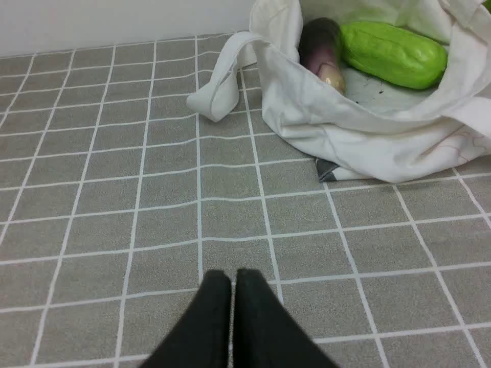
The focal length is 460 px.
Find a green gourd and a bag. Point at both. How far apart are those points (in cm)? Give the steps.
Green gourd: pixel (387, 51), depth ≈ 39.9 cm
Bag: pixel (396, 137), depth ≈ 32.8 cm
Gap across the image ≈ 8.4 cm
Depth gap = 39.9 - 32.8 = 7.1 cm
Distance = √(gap across the image² + depth gap²) = √(8.4² + 7.1²) = 11.0 cm
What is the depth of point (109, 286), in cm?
29.1
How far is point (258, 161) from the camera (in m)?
0.37
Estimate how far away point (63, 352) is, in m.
0.26
